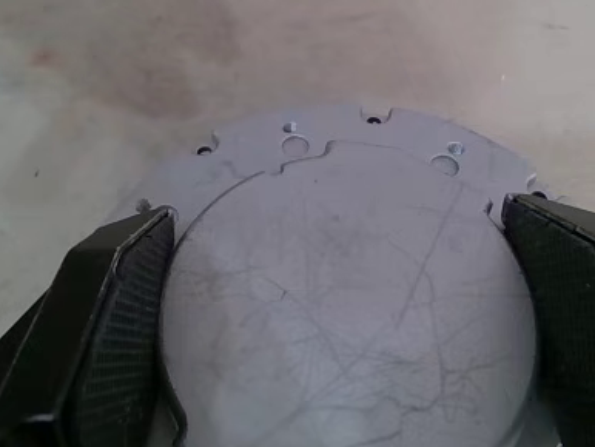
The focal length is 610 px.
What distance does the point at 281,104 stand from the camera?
0.487 feet

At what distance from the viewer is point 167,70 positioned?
0.153 meters

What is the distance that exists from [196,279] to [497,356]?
45 millimetres

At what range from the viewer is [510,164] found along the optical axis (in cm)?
11.0

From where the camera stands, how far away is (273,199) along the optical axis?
0.102 metres

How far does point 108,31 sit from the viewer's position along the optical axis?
0.523 feet

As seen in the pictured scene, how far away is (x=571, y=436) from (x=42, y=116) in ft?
0.419

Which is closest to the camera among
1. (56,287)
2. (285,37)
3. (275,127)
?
(56,287)

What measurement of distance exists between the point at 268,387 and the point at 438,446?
23 millimetres

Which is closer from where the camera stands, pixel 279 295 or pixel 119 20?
pixel 279 295

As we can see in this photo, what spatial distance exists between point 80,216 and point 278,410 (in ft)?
0.227

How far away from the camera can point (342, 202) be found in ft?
0.332

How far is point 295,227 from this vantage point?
3.90 inches

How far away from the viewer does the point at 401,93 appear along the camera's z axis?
151 millimetres

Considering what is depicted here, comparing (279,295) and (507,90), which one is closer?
(279,295)

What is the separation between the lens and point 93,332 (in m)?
0.065

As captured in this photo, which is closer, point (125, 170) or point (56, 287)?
point (56, 287)

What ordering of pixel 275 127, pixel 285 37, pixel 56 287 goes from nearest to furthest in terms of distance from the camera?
pixel 56 287 → pixel 275 127 → pixel 285 37

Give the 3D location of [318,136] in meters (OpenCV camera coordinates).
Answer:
(0.004, -0.016, 0.112)

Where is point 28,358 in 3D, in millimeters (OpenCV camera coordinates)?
(-28, 14, 62)

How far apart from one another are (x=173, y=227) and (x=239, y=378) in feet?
0.090

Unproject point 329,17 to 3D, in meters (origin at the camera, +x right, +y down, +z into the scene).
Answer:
(0.009, -0.057, 0.163)
